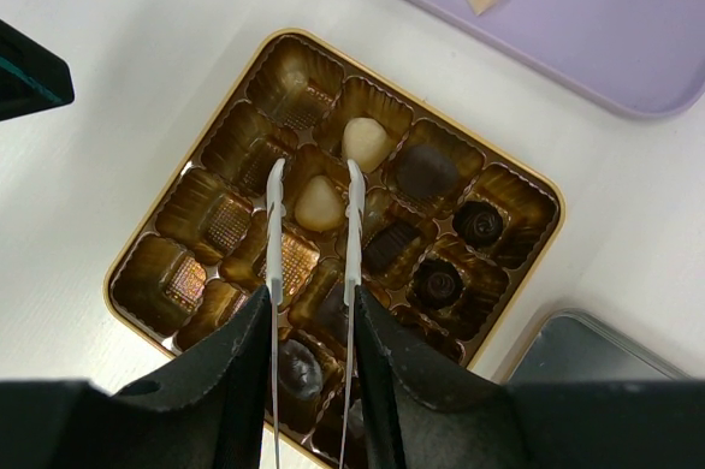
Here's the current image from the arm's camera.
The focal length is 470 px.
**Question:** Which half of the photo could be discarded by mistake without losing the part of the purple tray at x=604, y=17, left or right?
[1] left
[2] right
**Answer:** 1

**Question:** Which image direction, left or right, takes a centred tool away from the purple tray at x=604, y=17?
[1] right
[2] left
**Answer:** 2

